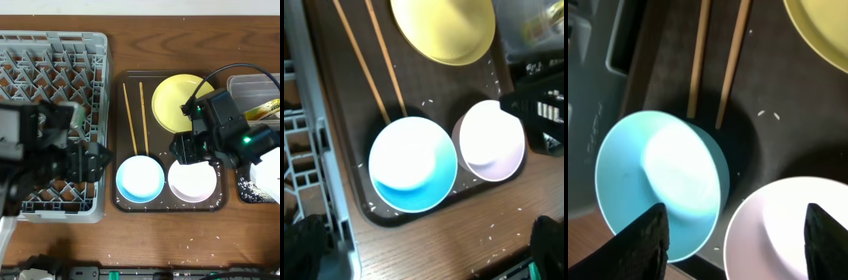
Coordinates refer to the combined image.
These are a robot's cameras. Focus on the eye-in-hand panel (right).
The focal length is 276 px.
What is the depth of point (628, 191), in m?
0.251
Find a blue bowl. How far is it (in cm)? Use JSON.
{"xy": [664, 178], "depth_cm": 26.1}
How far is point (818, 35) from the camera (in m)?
0.202
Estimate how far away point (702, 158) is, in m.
0.241
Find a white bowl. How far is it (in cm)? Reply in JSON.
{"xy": [773, 221], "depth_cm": 22.4}
